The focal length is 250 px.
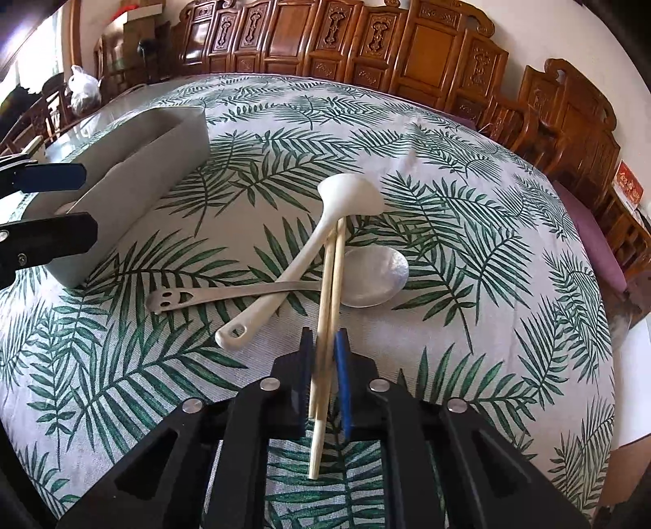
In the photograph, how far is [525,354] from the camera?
0.446 ft

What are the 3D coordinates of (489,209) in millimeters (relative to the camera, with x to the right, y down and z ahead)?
(188, -74, 233)

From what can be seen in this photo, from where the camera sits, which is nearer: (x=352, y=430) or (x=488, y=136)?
(x=352, y=430)

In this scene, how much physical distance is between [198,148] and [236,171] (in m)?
0.050

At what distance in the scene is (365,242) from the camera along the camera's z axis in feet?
0.581

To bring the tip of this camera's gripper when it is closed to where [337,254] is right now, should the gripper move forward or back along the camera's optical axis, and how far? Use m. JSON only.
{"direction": "forward", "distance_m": 0.024}

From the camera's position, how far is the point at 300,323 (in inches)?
5.39

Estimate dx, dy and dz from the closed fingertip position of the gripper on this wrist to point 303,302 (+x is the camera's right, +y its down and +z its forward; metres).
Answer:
(-0.013, -0.021, 0.016)

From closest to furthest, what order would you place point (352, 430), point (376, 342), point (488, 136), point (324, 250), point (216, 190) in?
point (352, 430)
point (376, 342)
point (324, 250)
point (216, 190)
point (488, 136)

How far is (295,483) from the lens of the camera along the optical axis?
8.7 cm

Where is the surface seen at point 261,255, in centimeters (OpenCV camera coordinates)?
(-4.1, -1.3, 16.1)

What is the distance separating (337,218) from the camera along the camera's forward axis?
6.53 inches

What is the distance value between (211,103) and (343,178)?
0.370 meters

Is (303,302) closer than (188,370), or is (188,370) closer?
(188,370)

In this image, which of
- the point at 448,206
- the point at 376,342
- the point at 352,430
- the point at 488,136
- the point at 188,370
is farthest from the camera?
the point at 488,136

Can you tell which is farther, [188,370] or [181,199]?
[181,199]

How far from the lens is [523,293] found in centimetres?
17.0

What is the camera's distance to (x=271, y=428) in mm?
64

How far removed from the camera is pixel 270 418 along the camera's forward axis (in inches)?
2.61

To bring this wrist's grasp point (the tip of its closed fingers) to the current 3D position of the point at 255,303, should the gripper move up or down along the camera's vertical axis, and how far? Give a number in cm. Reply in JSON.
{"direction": "up", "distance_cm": 2.0}

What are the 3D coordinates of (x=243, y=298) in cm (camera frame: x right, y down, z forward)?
(-4.7, 1.4, 14.2)

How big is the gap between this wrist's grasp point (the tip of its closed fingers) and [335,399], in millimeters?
30

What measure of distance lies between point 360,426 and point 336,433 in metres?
0.052

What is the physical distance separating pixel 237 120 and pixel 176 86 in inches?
19.49

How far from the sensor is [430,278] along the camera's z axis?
166 mm

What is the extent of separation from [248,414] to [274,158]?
0.231m

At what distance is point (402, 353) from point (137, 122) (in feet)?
1.181
